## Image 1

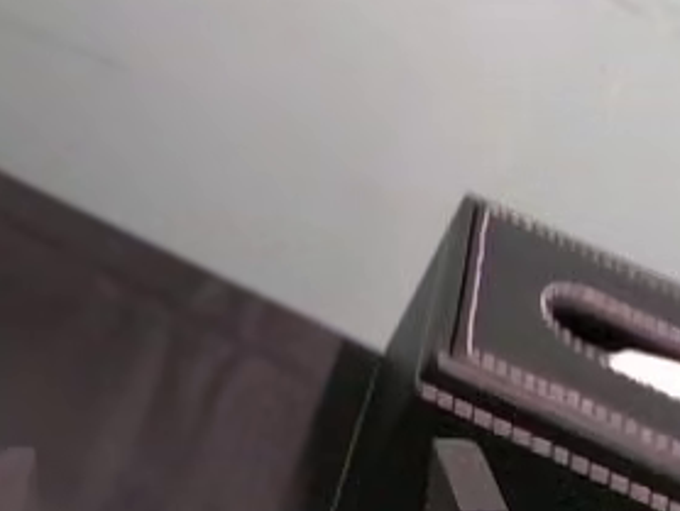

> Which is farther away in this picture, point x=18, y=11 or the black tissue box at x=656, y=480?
point x=18, y=11
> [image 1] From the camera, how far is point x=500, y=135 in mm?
about 705 millimeters
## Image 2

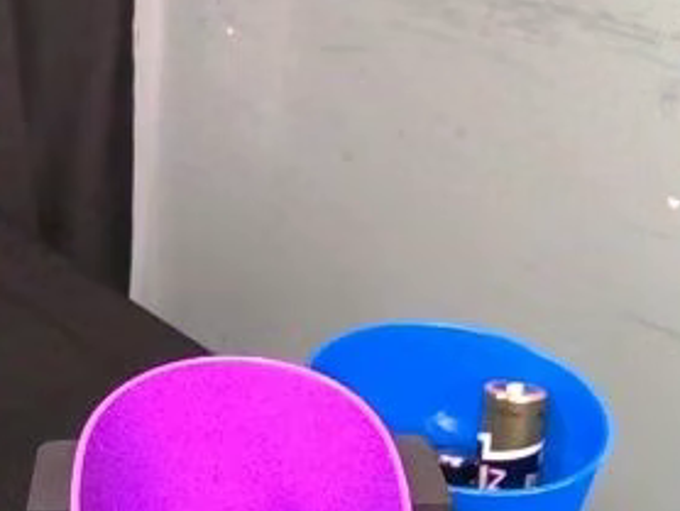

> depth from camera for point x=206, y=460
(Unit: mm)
about 171 millimeters
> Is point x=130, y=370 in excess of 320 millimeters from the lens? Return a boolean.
true
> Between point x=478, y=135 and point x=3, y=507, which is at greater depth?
point x=478, y=135
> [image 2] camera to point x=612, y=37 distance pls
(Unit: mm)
about 644 millimeters
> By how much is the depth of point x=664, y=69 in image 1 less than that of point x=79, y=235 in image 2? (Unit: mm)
288 millimeters
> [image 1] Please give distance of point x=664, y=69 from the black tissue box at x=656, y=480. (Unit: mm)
about 458 millimeters
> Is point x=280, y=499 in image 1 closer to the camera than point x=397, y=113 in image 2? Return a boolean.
true
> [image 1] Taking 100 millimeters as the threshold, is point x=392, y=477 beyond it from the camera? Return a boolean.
true
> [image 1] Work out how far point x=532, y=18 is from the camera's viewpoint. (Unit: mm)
about 666 millimeters
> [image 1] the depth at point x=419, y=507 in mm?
about 288 millimeters
